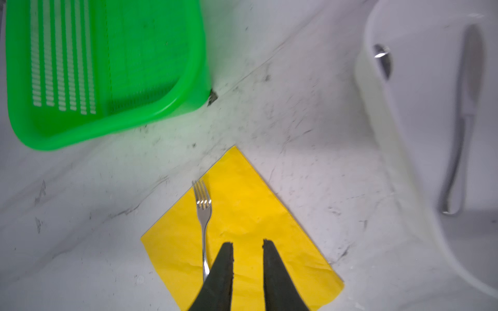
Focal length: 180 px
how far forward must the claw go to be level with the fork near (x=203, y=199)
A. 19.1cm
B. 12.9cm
B. 12.9cm
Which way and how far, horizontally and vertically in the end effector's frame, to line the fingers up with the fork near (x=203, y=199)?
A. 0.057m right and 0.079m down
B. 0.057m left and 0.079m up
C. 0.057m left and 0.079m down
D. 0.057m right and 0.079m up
C. 0.057m left and 0.079m down
